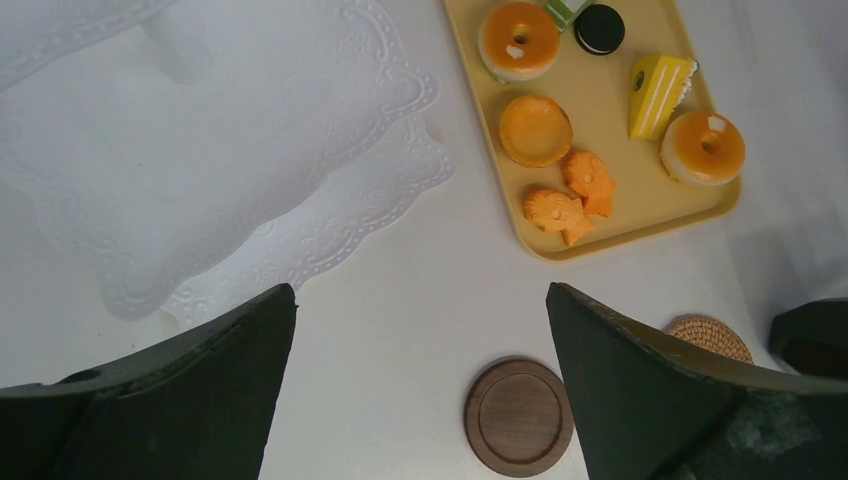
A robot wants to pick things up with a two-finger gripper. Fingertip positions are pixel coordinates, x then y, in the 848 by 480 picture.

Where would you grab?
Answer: [[493, 106], [564, 170]]

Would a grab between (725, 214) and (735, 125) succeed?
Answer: No

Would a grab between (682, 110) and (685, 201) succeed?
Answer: Yes

